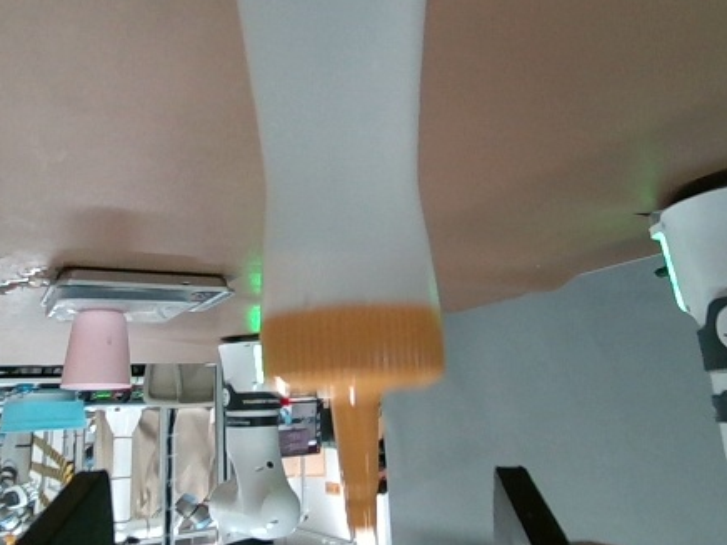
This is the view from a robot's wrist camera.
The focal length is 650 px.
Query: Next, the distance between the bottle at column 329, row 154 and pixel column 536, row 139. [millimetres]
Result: ~275 millimetres.
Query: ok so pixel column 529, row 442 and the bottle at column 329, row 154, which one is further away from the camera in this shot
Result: Pixel column 529, row 442.
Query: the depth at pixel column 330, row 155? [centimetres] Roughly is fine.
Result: ~18 centimetres.
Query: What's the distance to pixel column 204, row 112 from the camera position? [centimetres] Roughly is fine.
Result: ~35 centimetres.
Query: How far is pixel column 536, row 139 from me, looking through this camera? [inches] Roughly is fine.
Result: ~17 inches.
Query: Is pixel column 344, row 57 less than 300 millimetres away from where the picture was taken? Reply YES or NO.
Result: YES.
